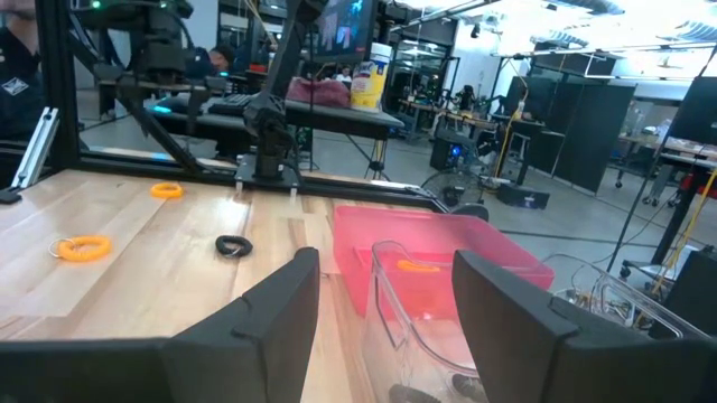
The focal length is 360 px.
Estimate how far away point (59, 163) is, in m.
0.640
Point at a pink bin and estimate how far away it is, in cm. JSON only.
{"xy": [431, 234], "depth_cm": 59.0}
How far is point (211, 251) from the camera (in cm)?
47.7
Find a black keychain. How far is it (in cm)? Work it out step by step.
Location: (230, 252)
Edges: (216, 246), (252, 246)
Size in pixels = 252 − 216 = 36 px
Real size ≈ 4.6 cm
Distance from the camera = focal length × real size ÷ size in pixels = 360 × 4.6 ÷ 36 = 46.0 cm
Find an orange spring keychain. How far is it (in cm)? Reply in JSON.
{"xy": [71, 253], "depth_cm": 41.0}
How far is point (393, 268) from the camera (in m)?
0.380
